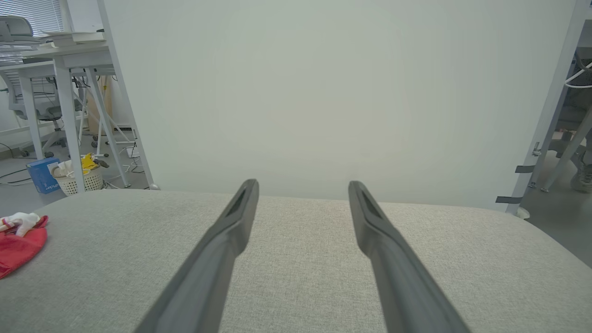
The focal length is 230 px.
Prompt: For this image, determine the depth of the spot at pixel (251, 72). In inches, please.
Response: 24.3 inches

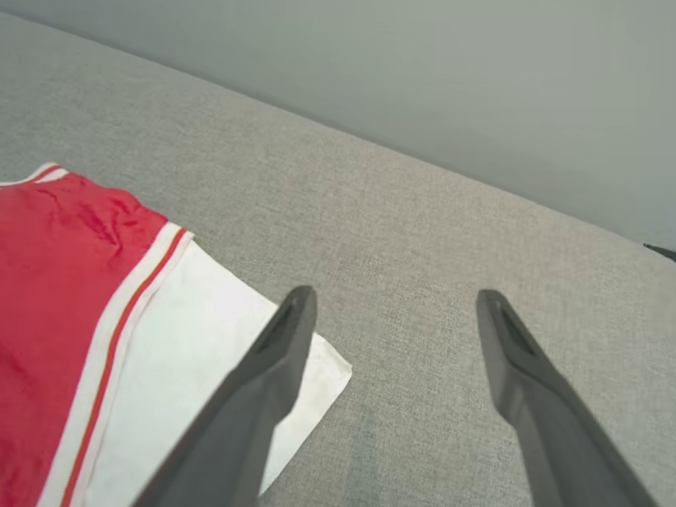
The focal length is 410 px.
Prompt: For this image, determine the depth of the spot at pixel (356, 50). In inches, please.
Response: 18.2 inches

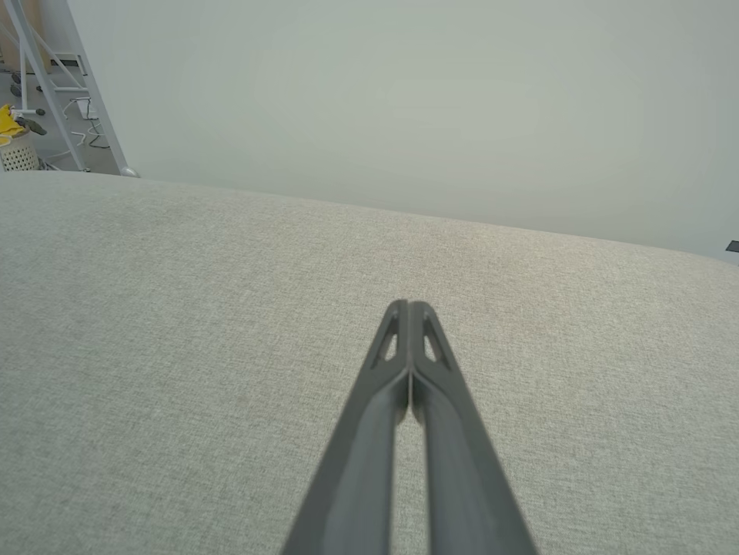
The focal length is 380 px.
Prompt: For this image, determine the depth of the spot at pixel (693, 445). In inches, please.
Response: 8.6 inches

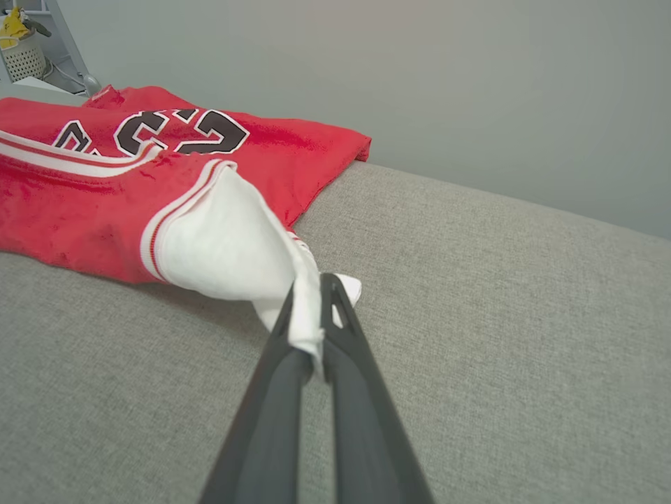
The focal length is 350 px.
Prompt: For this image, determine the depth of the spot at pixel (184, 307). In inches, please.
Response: 7.9 inches

